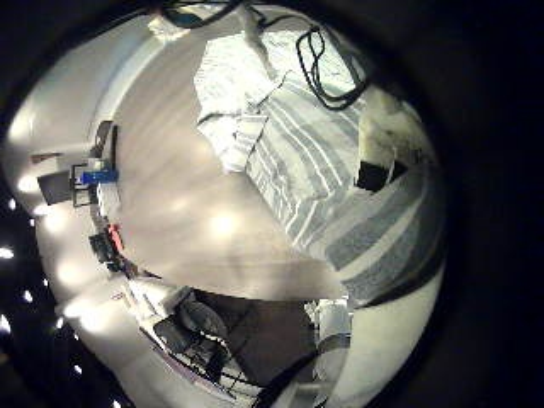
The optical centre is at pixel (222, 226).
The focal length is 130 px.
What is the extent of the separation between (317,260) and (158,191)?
467 mm

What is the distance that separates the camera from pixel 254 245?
262 mm

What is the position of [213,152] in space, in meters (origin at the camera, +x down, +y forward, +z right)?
(-0.164, 0.257, -0.018)

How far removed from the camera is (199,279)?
0.38 metres

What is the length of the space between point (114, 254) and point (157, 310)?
276.8cm

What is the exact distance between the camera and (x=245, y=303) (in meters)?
1.32

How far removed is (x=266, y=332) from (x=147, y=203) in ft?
6.19

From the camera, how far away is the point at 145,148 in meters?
0.39

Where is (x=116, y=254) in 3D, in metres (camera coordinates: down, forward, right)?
(0.875, 3.216, -3.288)

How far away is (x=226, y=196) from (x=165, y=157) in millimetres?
242

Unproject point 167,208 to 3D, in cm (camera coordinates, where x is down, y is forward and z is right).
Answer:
(-5.7, 38.2, -17.1)

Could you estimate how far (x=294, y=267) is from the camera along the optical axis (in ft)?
0.74

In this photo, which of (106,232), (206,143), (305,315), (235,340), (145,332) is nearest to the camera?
(206,143)

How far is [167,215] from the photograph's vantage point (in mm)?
390

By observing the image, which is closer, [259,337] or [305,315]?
[305,315]

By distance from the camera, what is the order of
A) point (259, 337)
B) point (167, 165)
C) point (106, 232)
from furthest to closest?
1. point (106, 232)
2. point (259, 337)
3. point (167, 165)

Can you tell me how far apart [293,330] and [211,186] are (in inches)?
68.89

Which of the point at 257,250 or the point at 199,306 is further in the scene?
the point at 199,306

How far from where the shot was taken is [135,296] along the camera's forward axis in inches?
93.41

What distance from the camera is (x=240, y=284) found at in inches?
12.00

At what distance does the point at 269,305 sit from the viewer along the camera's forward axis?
116.6 centimetres

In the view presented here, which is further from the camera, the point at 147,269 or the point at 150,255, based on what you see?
the point at 147,269

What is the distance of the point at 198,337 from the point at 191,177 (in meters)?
1.61
